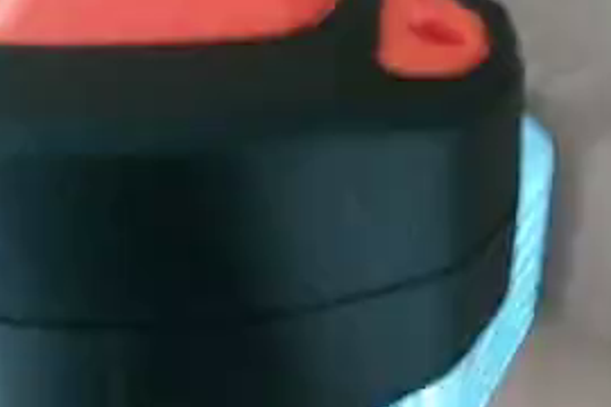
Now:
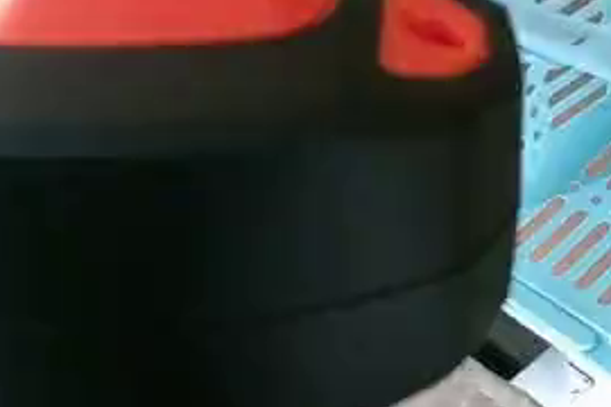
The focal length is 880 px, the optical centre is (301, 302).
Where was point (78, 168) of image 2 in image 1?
on the gripper
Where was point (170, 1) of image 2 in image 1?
moved
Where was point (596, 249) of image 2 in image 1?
hidden
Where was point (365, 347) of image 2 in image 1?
moved
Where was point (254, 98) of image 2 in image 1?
on the gripper
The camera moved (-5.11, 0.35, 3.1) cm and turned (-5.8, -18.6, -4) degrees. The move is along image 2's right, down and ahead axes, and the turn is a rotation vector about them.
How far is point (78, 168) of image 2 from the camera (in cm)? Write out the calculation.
In image 1: it moves with the camera, so can't triangulate
Depth by eye ≈ 6.3 cm
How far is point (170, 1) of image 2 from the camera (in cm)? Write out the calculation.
In image 1: it moved, so can't triangulate
Depth by eye ≈ 7.7 cm
